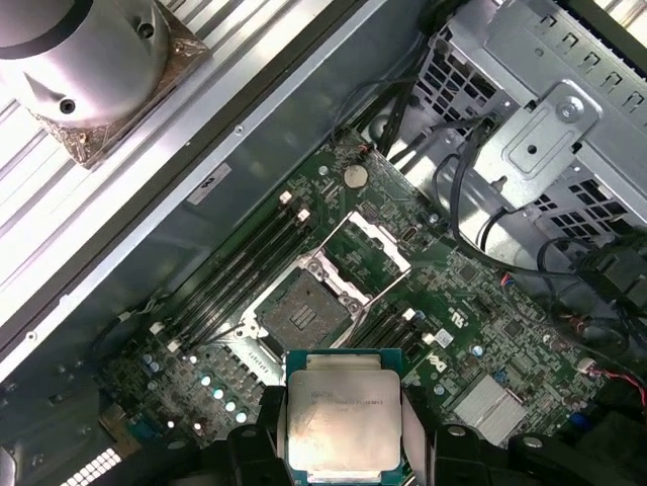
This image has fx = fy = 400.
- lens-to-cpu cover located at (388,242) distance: 0.334 metres
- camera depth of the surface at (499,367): 0.327 metres
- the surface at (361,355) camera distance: 0.163 metres
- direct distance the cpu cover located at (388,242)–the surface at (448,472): 0.249 metres
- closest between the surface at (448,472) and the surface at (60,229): the surface at (448,472)
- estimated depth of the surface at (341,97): 0.289 metres
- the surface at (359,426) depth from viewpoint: 0.151 metres
